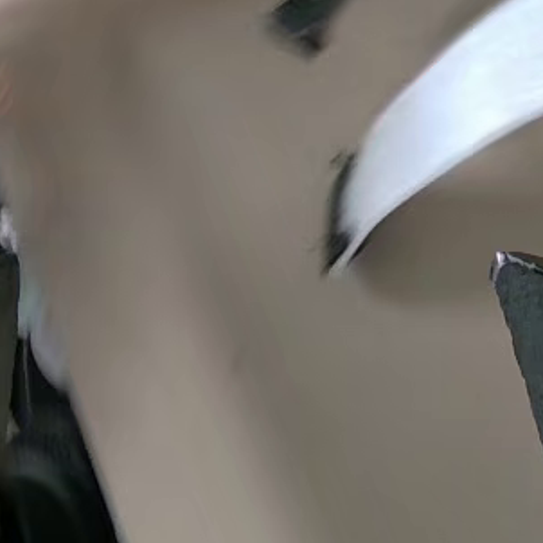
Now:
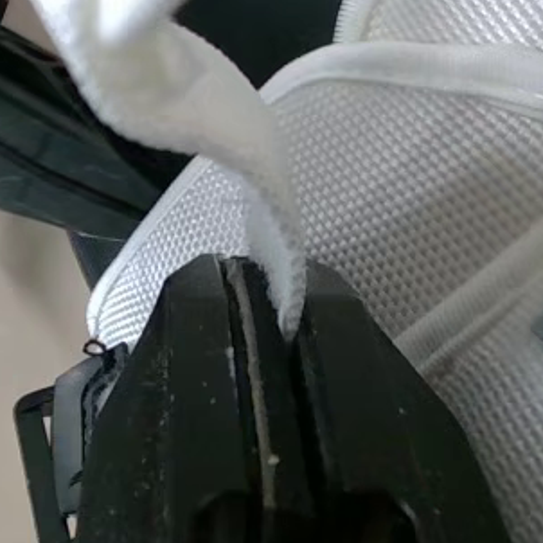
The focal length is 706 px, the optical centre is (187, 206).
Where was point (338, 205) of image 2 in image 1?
out of view
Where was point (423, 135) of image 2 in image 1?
out of view
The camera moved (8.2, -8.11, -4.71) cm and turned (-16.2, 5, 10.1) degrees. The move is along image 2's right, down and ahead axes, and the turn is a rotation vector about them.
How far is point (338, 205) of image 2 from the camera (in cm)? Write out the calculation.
In image 1: out of view, so can't triangulate
Depth by eye ≈ 10.0 cm
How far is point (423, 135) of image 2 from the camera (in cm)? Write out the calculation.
In image 1: out of view, so can't triangulate
Depth by eye ≈ 9.6 cm
